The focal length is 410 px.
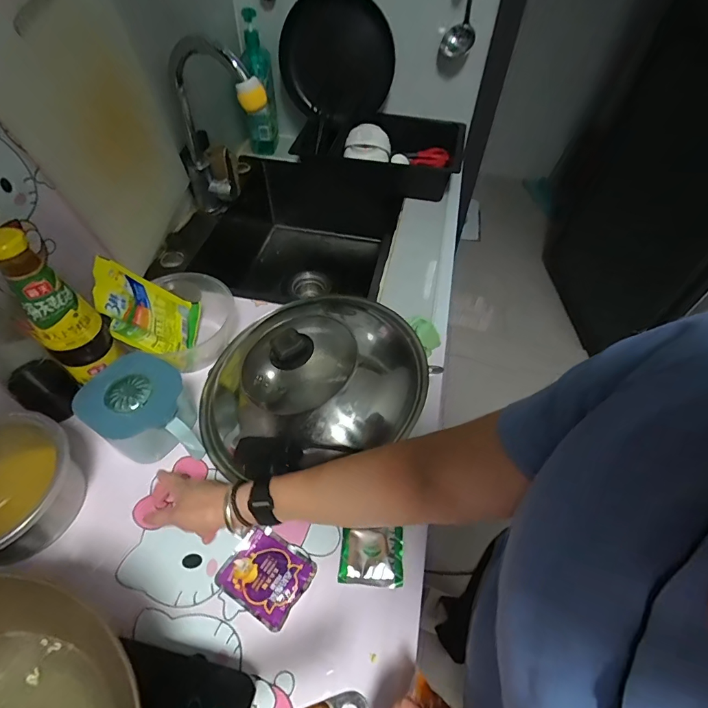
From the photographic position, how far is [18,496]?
455 millimetres

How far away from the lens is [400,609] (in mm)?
442

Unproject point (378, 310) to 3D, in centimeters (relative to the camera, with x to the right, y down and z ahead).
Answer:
(3.7, -6.6, 61.9)

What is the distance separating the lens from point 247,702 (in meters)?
0.37

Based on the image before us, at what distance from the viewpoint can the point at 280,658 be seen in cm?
41.6

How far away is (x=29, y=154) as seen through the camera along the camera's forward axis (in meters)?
0.50

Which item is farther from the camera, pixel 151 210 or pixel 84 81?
pixel 151 210

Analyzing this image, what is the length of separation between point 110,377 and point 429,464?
1.372 feet

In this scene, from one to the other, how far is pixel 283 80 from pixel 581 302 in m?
1.43

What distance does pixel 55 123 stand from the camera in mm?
540

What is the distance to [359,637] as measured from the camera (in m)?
0.43

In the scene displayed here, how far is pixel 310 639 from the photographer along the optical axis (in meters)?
0.43

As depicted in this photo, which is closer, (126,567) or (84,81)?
(126,567)

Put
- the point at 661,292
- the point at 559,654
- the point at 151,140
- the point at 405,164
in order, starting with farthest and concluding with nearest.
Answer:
1. the point at 661,292
2. the point at 405,164
3. the point at 151,140
4. the point at 559,654

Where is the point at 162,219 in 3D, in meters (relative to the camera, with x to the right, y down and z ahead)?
(-0.379, -0.267, 0.808)

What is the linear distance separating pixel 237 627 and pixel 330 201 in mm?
893

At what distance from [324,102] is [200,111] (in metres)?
0.41

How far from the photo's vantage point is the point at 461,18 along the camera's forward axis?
0.81 m

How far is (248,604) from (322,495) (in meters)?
0.16

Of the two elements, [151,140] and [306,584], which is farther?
[151,140]

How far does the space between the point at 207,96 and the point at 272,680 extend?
4.124 ft

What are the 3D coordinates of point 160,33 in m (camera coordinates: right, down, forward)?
(-0.435, -0.722, 0.920)

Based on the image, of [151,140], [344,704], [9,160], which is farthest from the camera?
[151,140]
